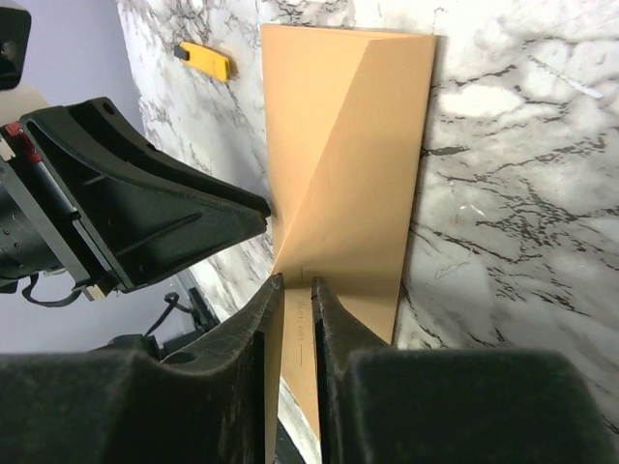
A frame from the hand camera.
the surface at (221,28) distance from lens: 224 mm.
depth at the surface at (424,65): 106 mm.
the surface at (226,124) distance to camera: 261 mm.
farther one between the surface at (528,139) and the surface at (417,136): The surface at (417,136).
